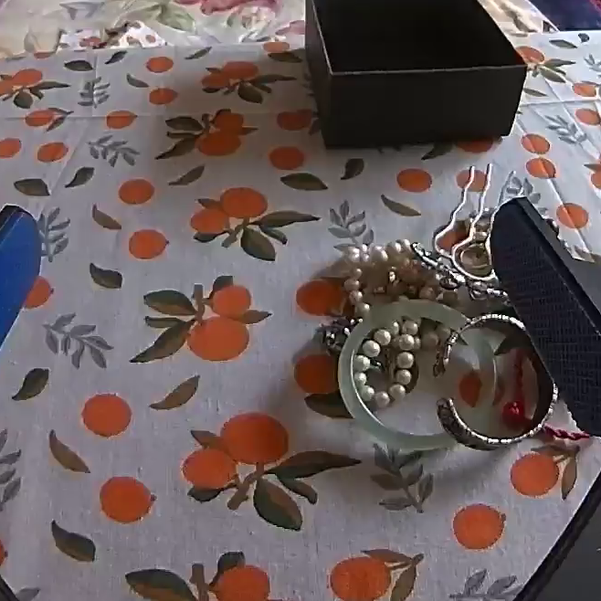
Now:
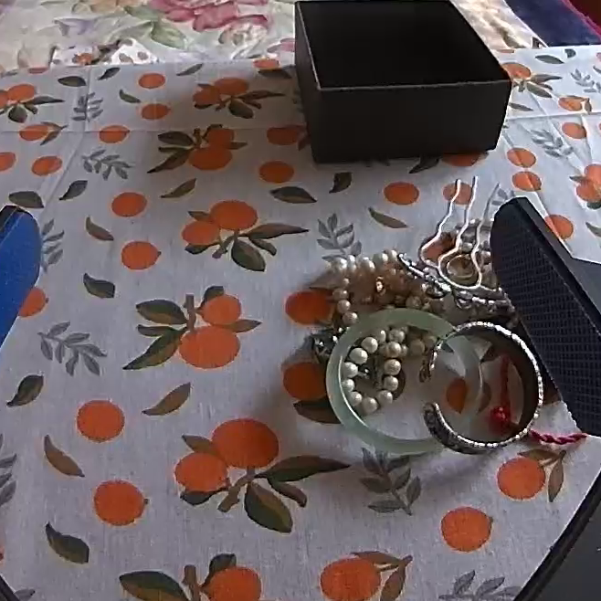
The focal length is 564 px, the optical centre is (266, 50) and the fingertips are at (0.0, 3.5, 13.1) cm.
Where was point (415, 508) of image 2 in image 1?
[426, 505]
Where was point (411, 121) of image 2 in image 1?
[424, 106]
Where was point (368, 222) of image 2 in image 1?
[380, 210]
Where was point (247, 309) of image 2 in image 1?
[256, 299]
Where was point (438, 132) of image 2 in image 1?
[452, 118]
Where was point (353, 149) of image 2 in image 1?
[364, 134]
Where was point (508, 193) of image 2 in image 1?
[522, 180]
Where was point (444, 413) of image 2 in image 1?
[457, 408]
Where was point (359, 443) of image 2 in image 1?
[370, 439]
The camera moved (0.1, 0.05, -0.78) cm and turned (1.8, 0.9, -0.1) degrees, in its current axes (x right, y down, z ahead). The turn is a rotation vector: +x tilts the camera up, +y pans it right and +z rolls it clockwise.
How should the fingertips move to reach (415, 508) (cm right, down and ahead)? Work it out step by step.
Same point in image 1: (426, 505)
Lens distortion: large, but it has little effect on this depth
Without the rotation = (426, 505) rotated by (-1.8, -0.9, 0.1) degrees = (420, 533)
Shift in y = 533 - 508 = 25 px
Pixels from centre = 533 - 50 = 483 px
Depth = (focal length * move down - pixels from centre * move ahead) / shift = (564 * 0.05 - 483 * (-0.78)) / 25 = (28.2 - (-376.74)) / 25 = 404.94 / 25 = 16.2 cm
Right of the camera ~ 5.9 cm
Down from the camera ~ 18.2 cm
From the fingertips = (right, down, depth) - fingertips = (5.9, 18.2, 16.2) - (0.0, 3.5, 13.1) = (5.9, 14.7, 3.1) cm
If I closed now, would that point be between the fingertips? no
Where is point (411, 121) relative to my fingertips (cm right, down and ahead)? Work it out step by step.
Same point in image 1: (424, 106)
Lens distortion: small
Without the rotation = (424, 106) rotated by (-1.8, -0.9, 0.1) degrees = (415, 124)
Shift in x = 415 - 411 = 4 px, too small to triangulate
Estimated depth ~ 33.8 cm
Right of the camera ~ 9.0 cm
Down from the camera ~ 4.4 cm
From the fingertips = (right, down, depth) - fingertips = (9.0, 4.4, 33.8) - (0.0, 3.5, 13.1) = (9.0, 0.9, 20.7) cm
If I closed now, would that point be between the fingertips? no
